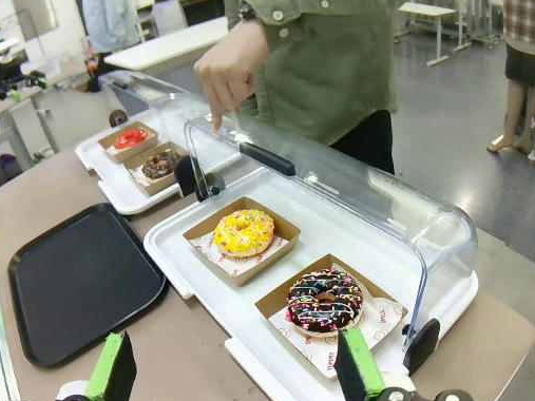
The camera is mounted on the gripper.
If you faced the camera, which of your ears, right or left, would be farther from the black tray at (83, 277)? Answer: Left.
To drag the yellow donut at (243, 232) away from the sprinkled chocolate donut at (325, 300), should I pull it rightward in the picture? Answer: No.
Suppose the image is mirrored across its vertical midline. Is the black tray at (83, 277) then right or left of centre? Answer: Right.
